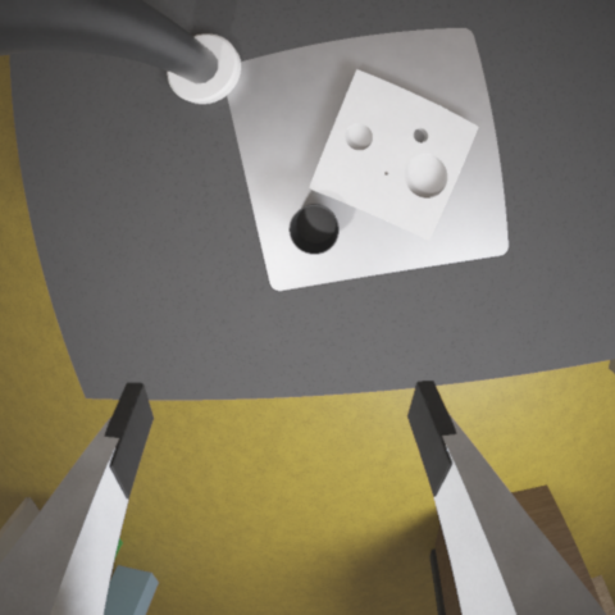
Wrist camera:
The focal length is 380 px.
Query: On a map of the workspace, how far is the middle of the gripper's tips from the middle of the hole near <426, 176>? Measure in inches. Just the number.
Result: 6
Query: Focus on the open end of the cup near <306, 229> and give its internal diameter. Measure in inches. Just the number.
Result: 2
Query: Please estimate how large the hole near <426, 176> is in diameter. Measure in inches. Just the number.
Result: 2
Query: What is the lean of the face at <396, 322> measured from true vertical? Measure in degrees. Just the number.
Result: 90
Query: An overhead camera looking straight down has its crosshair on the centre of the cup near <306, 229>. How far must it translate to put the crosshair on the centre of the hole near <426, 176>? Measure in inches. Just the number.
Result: 6
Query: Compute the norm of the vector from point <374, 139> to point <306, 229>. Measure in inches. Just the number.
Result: 5
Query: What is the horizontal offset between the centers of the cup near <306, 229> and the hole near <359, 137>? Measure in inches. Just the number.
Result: 5
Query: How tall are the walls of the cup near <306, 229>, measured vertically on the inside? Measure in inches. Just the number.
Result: 2
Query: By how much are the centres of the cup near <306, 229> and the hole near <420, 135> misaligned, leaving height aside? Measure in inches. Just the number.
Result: 6
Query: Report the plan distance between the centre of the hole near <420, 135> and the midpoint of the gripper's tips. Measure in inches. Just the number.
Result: 6
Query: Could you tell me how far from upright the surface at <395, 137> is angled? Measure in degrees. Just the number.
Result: 90
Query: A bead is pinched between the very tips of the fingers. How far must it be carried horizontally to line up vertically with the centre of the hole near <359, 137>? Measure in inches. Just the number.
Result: 5
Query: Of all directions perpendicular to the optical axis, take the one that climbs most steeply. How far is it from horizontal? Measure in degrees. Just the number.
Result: 21
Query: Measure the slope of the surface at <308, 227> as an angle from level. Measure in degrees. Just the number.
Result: 0
